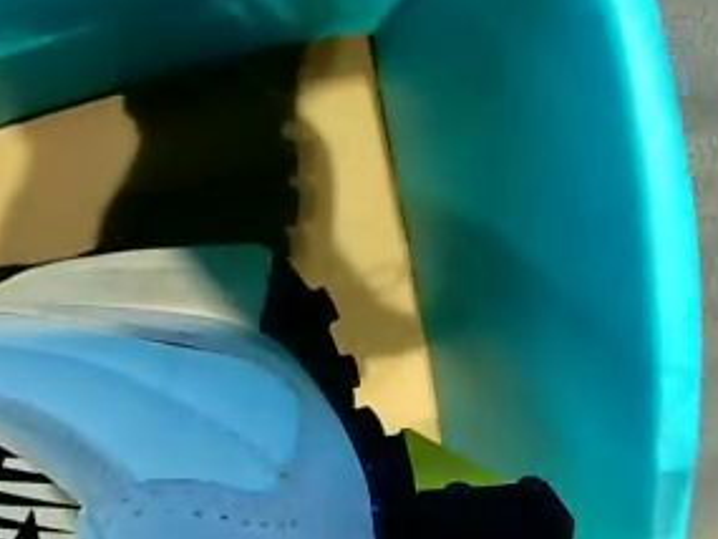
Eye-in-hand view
Okay, the point at (542, 54) versus the point at (361, 119): which one's closer to the camera?

point at (542, 54)

Work out how far the point at (190, 210) is from the camera's viewpoint. In mm, please.

185

Tell me which of the point at (336, 333) and the point at (615, 69) sits nearer to the lens.

point at (615, 69)

I'd like to know which is nearer the camera: the point at (333, 6) or the point at (109, 227).

point at (333, 6)

